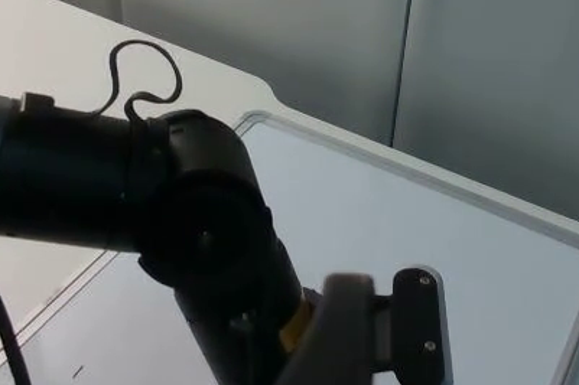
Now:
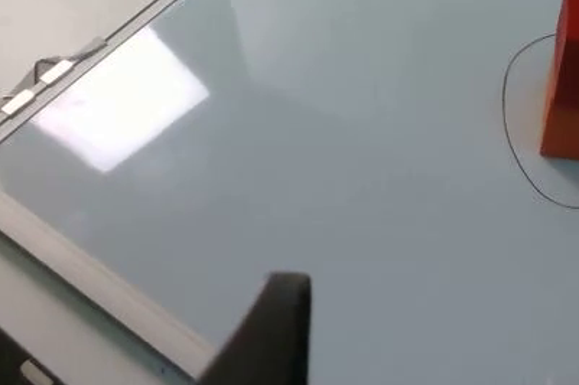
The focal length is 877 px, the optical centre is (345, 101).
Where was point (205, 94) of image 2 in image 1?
out of view
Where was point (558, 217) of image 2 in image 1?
out of view
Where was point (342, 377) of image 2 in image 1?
out of view
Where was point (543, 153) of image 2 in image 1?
out of view
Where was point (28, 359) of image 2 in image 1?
out of view
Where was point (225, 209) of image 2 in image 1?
out of view
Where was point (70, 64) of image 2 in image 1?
out of view
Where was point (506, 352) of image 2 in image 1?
out of view
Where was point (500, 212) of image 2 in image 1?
out of view
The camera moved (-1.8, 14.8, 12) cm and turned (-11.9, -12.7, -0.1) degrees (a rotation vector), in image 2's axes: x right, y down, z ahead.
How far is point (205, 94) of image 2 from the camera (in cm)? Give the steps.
In image 1: out of view, so can't triangulate
Depth by eye ≈ 52.1 cm
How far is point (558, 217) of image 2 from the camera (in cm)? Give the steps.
In image 1: out of view, so can't triangulate
Depth by eye ≈ 44.7 cm
